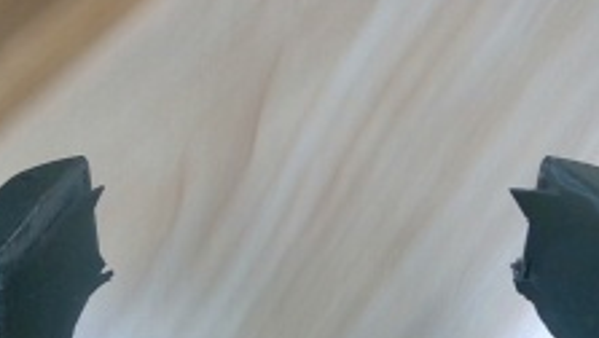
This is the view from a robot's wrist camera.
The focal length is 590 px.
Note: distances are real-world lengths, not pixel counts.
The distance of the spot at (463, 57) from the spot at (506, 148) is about 4.2 cm.
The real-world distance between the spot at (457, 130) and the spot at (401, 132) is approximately 2.0 cm.
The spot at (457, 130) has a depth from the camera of 21.4 cm.
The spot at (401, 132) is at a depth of 21.6 cm.
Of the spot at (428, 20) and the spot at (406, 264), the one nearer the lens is the spot at (406, 264).
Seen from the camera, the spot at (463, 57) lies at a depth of 23.0 cm.
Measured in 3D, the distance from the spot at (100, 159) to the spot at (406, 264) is 11.8 cm.
